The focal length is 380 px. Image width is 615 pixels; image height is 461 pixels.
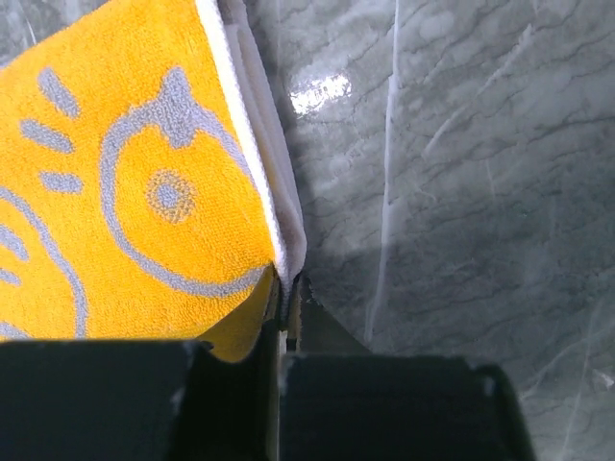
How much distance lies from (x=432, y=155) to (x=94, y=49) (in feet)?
0.404

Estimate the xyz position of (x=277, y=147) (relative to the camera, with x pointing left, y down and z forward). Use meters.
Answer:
(0.010, -0.030, 0.132)

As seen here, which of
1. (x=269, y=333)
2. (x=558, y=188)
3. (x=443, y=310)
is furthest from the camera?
(x=443, y=310)

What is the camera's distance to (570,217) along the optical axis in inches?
4.71

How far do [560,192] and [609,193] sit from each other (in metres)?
0.013

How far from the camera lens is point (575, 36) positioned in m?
0.106

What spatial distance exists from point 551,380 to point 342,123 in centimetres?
12.1

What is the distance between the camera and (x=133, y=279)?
16.4cm

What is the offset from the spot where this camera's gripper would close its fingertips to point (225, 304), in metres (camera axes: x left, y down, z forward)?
(0.027, 0.012, 0.005)

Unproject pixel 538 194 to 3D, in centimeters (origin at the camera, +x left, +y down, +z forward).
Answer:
(-7.5, -1.2, 12.0)

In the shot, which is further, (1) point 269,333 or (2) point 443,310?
(2) point 443,310

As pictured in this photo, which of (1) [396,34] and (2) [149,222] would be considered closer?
(1) [396,34]

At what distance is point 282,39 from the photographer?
0.130 meters

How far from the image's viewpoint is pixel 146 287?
0.164 metres

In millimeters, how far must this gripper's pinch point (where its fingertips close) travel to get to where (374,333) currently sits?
41

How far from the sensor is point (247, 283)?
0.148m

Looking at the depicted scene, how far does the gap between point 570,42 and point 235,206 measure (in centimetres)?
11.6

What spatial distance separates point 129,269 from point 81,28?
0.308 feet

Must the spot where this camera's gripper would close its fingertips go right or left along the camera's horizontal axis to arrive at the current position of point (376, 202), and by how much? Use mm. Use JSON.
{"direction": "right", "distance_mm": 31}

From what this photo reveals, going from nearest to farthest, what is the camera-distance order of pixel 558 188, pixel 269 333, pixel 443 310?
pixel 269 333, pixel 558 188, pixel 443 310

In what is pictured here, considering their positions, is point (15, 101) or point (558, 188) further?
point (15, 101)

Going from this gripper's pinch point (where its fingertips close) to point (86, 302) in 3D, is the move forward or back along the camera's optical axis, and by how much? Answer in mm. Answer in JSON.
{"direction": "forward", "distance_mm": 28}

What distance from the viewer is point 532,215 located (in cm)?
12.3

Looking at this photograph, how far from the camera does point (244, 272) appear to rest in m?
0.147

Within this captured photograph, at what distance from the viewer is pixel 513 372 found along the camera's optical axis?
140 mm

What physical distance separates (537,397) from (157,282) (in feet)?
0.517

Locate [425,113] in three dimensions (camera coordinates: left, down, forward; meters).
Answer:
(-0.039, -0.039, 0.124)
